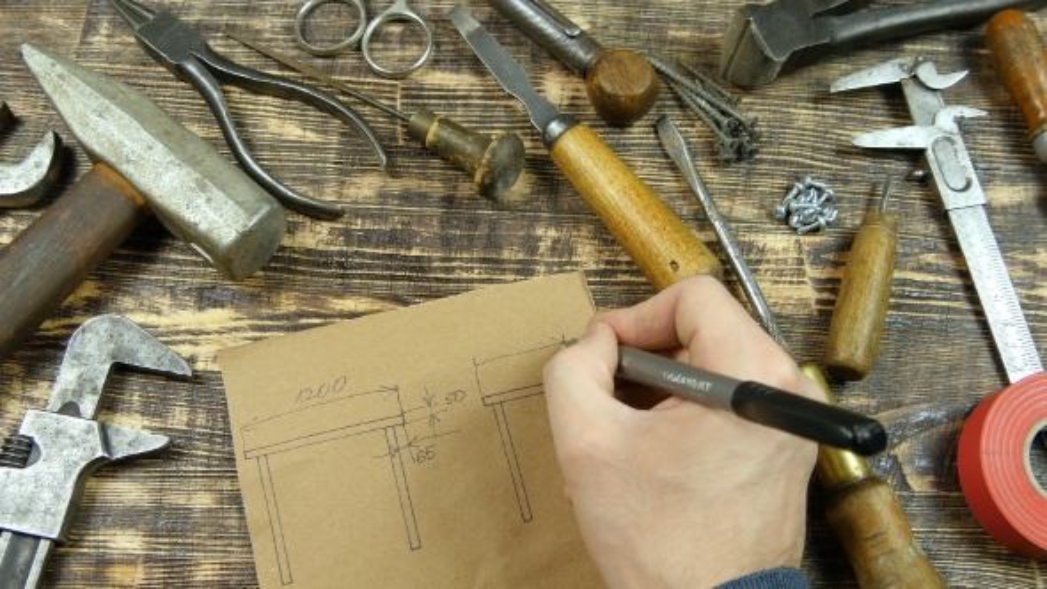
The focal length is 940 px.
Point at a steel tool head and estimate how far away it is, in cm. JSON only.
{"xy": [165, 165], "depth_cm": 44.1}
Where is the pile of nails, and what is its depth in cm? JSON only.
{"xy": [714, 112], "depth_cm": 50.4}
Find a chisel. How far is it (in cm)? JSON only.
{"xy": [598, 174], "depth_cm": 46.2}
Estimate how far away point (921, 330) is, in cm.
47.8
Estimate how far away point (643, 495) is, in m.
0.355
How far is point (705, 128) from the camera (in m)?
0.510
